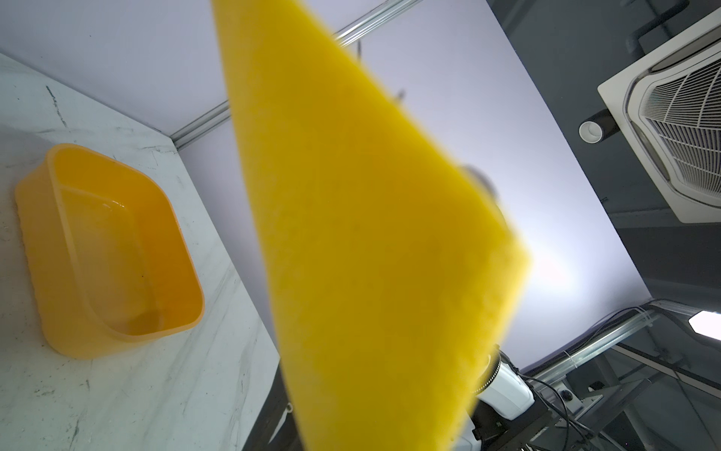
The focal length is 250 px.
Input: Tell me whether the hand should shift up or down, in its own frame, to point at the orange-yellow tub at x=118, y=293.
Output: down
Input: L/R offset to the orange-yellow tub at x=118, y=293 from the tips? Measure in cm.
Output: left 31.0 cm
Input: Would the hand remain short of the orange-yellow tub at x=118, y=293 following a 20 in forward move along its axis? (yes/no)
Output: no
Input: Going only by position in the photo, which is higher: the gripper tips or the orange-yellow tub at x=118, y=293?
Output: the orange-yellow tub at x=118, y=293
